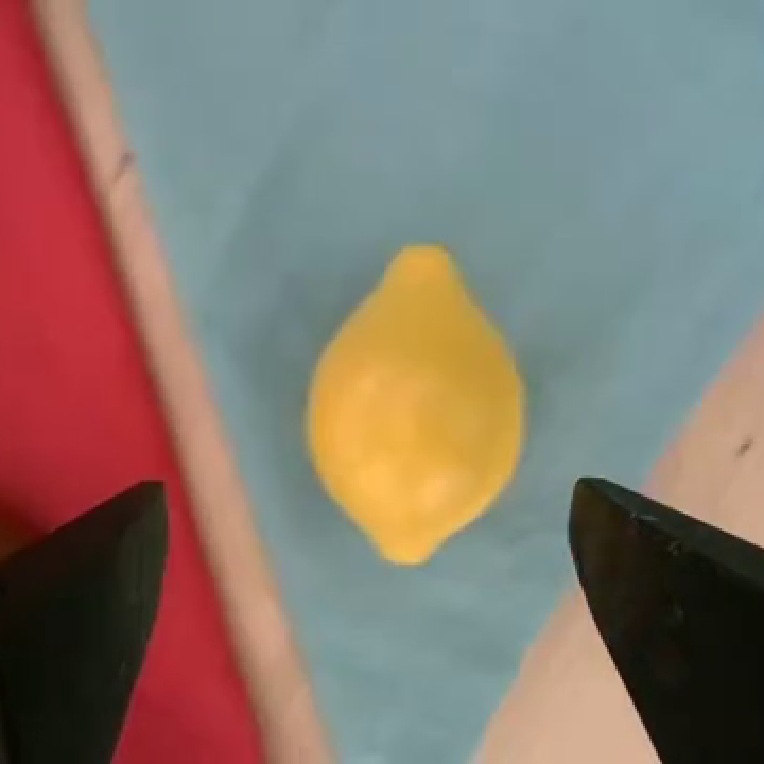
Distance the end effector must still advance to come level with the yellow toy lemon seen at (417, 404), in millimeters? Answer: About 23 mm.
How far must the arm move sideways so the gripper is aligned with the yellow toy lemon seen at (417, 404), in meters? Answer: Right by 0.014 m.
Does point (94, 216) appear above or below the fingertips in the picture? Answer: Above.
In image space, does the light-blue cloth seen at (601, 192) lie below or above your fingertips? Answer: Above.
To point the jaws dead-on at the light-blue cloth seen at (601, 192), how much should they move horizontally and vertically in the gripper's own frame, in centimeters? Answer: Right by 5.7 cm, up by 4.5 cm.
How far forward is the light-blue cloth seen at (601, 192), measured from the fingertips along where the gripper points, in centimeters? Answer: About 5.5 cm.
